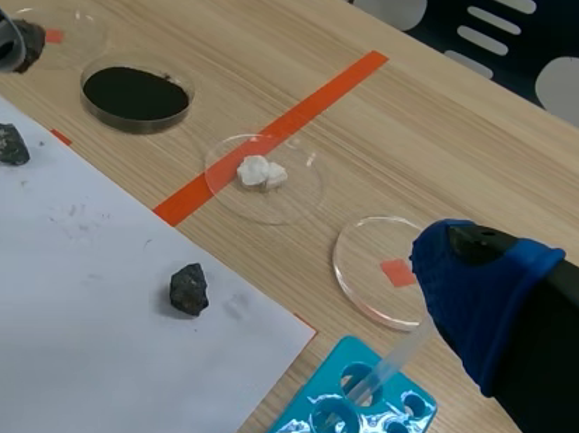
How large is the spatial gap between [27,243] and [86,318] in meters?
0.065

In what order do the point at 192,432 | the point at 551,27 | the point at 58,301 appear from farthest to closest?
1. the point at 551,27
2. the point at 58,301
3. the point at 192,432

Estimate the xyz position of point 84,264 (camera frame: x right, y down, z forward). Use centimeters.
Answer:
(-12.5, 2.9, 32.4)

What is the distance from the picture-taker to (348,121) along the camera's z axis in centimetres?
48.2

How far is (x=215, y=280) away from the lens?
34.1 centimetres

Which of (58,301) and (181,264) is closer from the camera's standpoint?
(58,301)

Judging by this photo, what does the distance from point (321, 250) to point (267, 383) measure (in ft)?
0.354

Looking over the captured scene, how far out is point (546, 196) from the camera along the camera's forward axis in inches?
18.98

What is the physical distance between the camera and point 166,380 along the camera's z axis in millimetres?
293

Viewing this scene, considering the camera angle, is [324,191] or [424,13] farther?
[424,13]

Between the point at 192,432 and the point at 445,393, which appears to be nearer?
the point at 192,432

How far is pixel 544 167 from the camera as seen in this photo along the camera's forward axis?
50.9 centimetres

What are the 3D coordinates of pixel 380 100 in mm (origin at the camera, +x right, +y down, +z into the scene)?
(83, -107, 514)

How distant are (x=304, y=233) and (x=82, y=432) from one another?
19.3 centimetres

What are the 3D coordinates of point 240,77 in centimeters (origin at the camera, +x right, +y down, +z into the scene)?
(-4.4, -12.2, 48.4)

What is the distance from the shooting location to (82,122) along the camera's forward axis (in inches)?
15.76

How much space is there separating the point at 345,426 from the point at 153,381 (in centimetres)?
10.4

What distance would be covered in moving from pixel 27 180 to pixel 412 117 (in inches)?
13.08

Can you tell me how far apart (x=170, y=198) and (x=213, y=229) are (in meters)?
0.039

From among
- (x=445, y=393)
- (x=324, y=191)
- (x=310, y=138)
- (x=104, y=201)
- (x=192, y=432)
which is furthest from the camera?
(x=310, y=138)

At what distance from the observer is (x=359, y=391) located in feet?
0.931

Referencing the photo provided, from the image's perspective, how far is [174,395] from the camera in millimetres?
289

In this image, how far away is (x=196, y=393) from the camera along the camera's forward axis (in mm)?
293
